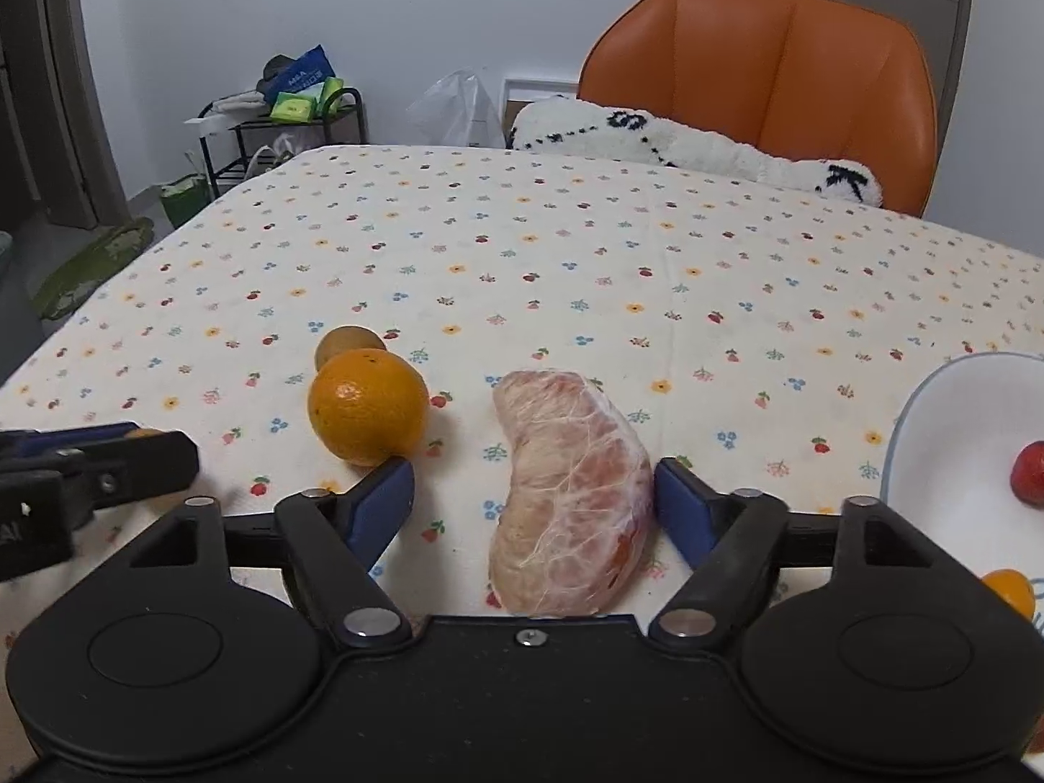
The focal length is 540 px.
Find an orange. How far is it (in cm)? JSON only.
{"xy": [365, 397], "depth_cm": 15.2}
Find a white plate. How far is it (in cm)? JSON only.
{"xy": [961, 433], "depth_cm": 14.2}
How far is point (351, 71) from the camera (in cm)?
159.7
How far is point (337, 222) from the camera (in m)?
0.31
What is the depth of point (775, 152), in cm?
61.9
